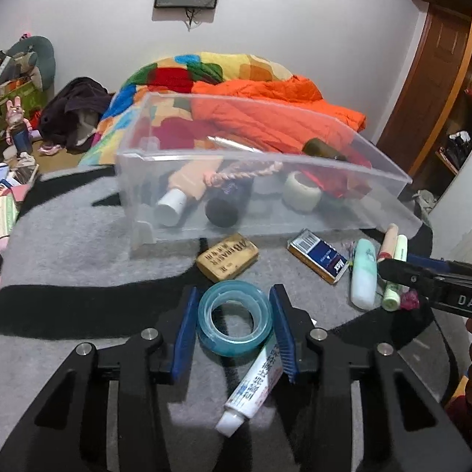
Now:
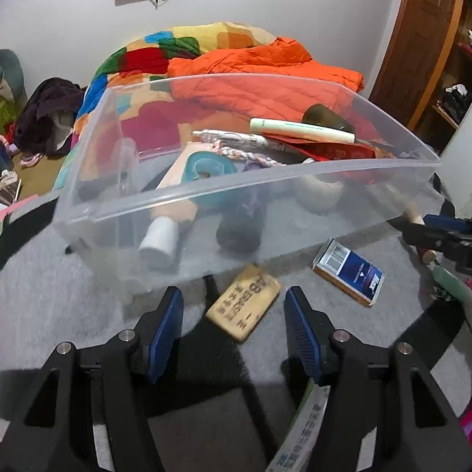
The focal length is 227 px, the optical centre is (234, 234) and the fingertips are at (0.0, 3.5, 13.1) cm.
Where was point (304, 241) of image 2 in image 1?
[283, 229]
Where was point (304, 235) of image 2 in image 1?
[283, 225]
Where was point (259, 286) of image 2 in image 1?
[240, 247]
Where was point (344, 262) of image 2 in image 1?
[314, 246]
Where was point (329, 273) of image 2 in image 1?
[300, 251]
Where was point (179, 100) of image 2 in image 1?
[197, 120]
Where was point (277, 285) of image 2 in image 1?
[255, 249]
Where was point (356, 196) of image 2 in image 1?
[334, 206]
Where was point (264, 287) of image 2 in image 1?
[245, 248]
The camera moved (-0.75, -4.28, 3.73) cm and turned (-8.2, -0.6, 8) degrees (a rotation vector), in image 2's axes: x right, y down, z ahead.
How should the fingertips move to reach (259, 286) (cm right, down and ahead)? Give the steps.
In image 1: (240, 247)
Lens distortion: small
Without the rotation = (240, 247) rotated by (8.2, 0.6, -8) degrees = (242, 213)
Shift in y = 213 - 286 = -73 px
Pixels from centre = 213 - 234 = -21 px
Depth = (focal length · move down - pixels from centre · move ahead) / shift = (227 · (-4.28) - (-21) · 3.73) / (-73) = (-971.56 - (-78.33)) / (-73) = -893.23 / (-73) = 12.2 cm
Right of the camera = (x - centre x) · depth / focal length = (259 - 234) · 12.2 / 227 = 1.3 cm
Down from the camera = (y - centre y) · depth / focal length = (286 - 234) · 12.2 / 227 = 2.8 cm
Offset = (right, down, depth) - fingertips = (1.3, 2.8, 12.2) - (0.0, 3.5, 13.1) = (1.3, -0.7, -0.9) cm
Between the fingers? yes
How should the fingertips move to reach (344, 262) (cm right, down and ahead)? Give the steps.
In image 1: (314, 246)
Lens distortion: noticeable, but triangulation still works here
Without the rotation = (314, 246) rotated by (8.2, 0.6, -8) degrees = (316, 202)
Shift in y = 202 - 262 = -60 px
Pixels from centre = 202 - 234 = -32 px
Depth = (focal length · move down - pixels from centre · move ahead) / shift = (227 · (-4.28) - (-32) · 3.73) / (-60) = (-971.56 - (-119.36)) / (-60) = -852.2 / (-60) = 14.2 cm
Right of the camera ≈ 7.5 cm
Down from the camera ≈ 2.0 cm
Offset = (right, down, depth) - fingertips = (7.5, 2.0, 14.2) - (0.0, 3.5, 13.1) = (7.5, -1.5, 1.1) cm
Between the fingers? no
